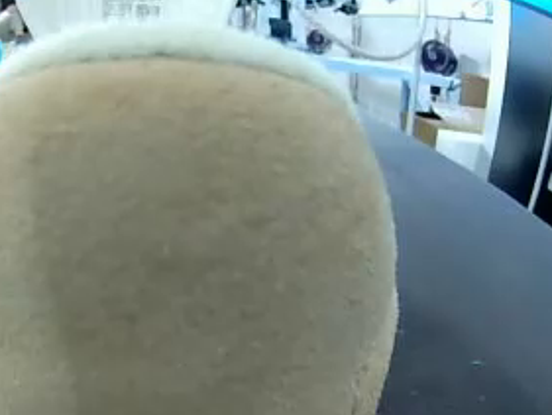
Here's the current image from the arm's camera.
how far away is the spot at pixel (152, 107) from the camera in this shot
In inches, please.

1.5 inches

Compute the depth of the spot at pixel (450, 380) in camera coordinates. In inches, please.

6.4 inches

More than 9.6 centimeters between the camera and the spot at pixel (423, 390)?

yes

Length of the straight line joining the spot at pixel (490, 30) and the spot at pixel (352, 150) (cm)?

353.6 centimeters

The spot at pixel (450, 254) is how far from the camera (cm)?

27.2 centimeters

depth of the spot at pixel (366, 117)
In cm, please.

70.9 centimeters

